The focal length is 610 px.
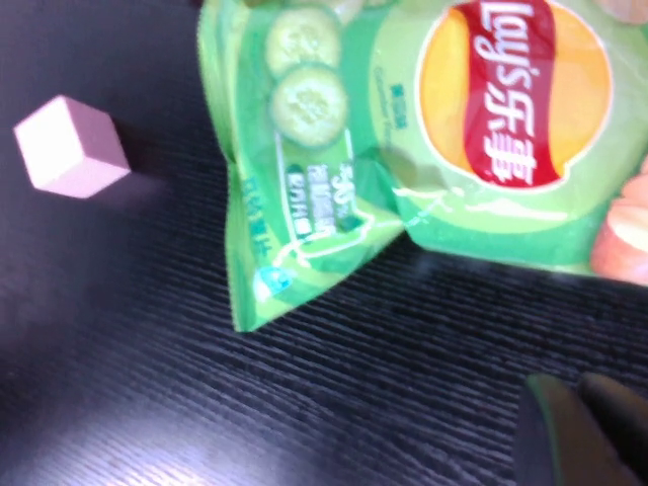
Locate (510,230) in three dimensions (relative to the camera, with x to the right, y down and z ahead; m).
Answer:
(0.064, -0.009, 0.207)

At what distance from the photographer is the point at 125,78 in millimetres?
341

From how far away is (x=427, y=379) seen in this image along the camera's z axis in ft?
0.91

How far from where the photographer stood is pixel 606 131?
198 millimetres

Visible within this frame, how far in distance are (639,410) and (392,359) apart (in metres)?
0.19

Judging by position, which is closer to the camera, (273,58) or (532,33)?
(532,33)

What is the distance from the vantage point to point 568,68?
200 mm

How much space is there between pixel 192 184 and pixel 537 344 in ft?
0.61

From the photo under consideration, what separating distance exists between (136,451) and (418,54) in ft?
0.81

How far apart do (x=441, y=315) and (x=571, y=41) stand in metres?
0.13

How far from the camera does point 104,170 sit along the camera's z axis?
0.33 meters

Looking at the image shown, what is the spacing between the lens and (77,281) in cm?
34.6

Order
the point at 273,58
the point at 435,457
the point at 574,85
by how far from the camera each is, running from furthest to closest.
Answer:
the point at 435,457
the point at 273,58
the point at 574,85

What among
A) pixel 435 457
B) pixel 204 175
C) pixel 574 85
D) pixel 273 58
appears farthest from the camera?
pixel 204 175

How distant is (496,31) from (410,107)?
0.120 ft

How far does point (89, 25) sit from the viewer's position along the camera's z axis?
350 millimetres

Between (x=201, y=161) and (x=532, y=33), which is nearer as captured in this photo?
(x=532, y=33)

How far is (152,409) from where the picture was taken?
327mm

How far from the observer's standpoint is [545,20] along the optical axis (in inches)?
8.04

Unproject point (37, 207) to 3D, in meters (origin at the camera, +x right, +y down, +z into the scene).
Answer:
(-0.164, -0.029, 0.357)

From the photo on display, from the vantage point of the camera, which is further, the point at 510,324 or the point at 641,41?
the point at 510,324

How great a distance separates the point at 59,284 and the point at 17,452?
0.328 feet

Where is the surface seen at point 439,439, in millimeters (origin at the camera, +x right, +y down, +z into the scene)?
(53, 82, 275)
